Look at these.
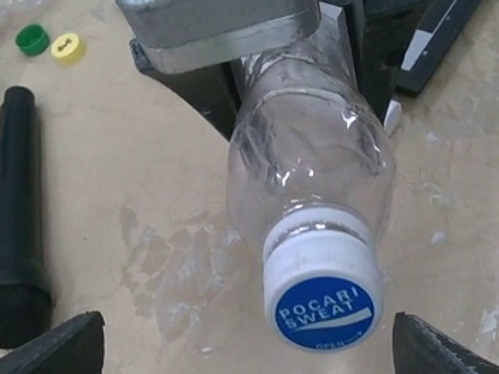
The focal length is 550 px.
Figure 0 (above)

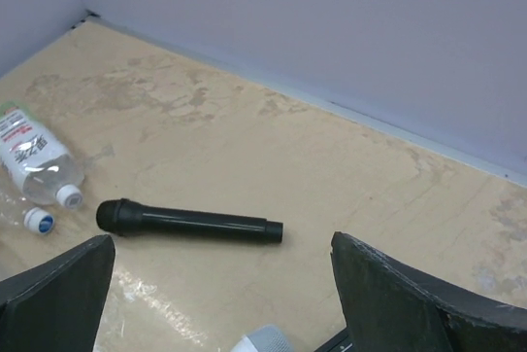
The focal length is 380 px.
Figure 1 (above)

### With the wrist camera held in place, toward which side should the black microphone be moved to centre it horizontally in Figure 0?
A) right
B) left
A) right

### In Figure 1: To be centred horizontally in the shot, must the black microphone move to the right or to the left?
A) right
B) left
A) right

